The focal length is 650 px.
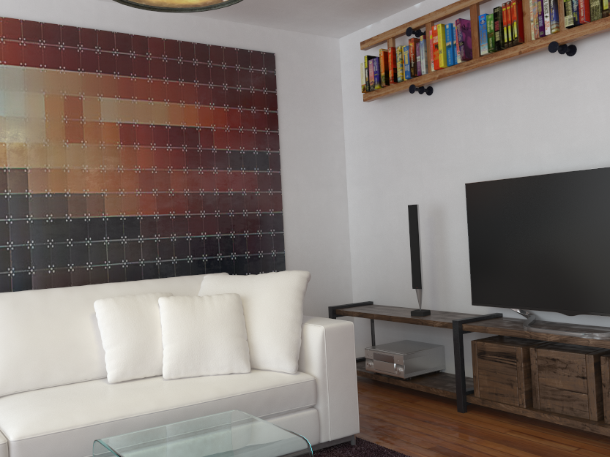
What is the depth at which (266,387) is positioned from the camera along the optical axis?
111 inches

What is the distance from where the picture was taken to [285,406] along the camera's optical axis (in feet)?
9.38

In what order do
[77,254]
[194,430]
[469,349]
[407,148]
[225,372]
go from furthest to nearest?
[407,148] → [469,349] → [77,254] → [225,372] → [194,430]

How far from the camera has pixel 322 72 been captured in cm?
485

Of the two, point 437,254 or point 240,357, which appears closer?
point 240,357

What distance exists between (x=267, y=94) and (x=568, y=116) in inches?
79.7

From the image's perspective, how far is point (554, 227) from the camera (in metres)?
3.30

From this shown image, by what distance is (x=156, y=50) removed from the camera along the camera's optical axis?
408 cm

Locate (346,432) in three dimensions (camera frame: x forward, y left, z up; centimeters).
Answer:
(305, -19, -95)

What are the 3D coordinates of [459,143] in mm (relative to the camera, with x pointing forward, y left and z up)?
(4031, -955, 526)

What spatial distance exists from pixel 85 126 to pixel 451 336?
2.60m

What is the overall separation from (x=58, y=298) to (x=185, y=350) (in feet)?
2.18

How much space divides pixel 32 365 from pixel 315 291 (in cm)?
234

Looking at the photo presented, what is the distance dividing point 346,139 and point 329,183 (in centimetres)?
37

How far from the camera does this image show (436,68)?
154 inches

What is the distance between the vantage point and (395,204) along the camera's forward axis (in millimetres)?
4524

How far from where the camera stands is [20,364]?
2747mm

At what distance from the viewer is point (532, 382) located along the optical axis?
3.31m

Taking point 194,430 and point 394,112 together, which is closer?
point 194,430

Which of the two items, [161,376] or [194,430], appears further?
[161,376]

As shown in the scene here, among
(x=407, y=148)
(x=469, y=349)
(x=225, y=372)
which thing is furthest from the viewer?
(x=407, y=148)

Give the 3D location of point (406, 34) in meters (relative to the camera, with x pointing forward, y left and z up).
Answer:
(4.14, -0.65, 1.24)

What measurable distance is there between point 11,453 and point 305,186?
9.53 ft
